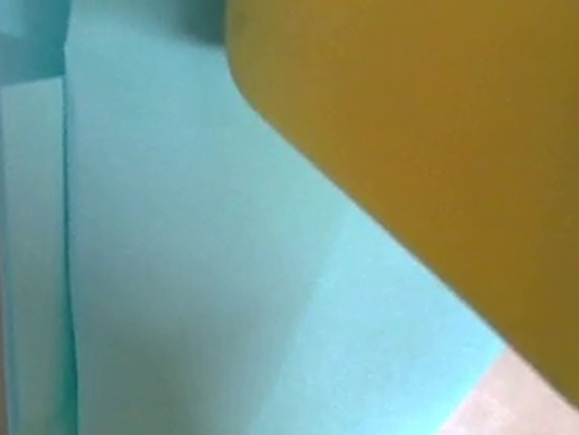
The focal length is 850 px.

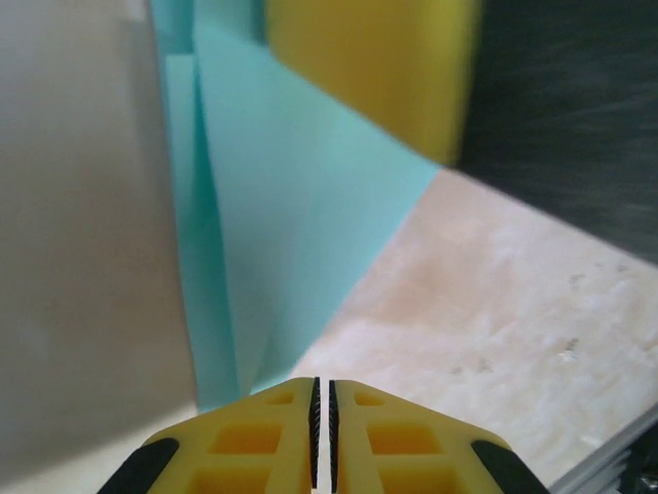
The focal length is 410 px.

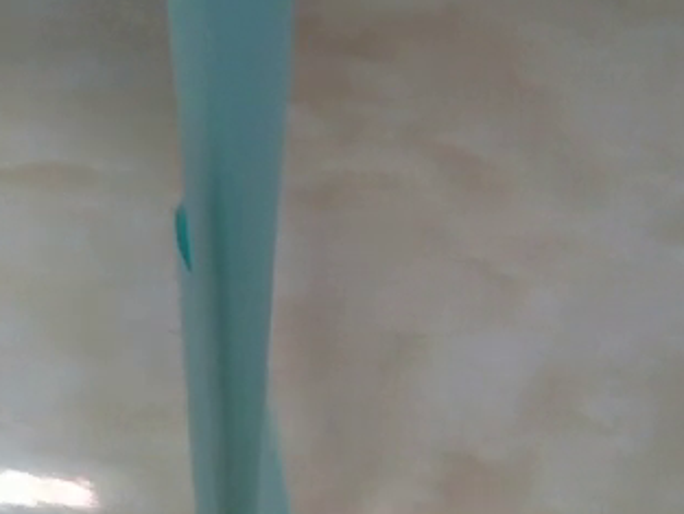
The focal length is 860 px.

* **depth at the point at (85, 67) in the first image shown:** 6.8 centimetres.
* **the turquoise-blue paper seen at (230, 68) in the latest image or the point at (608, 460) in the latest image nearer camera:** The turquoise-blue paper seen at (230, 68) in the latest image.
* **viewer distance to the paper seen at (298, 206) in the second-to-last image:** 9.3 centimetres.
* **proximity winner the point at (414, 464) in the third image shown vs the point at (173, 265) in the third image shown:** The point at (173, 265) in the third image shown.
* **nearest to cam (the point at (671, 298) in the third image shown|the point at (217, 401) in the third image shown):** The point at (217, 401) in the third image shown.
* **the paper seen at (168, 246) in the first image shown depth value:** 7.7 centimetres.
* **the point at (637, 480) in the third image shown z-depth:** 24.7 centimetres.
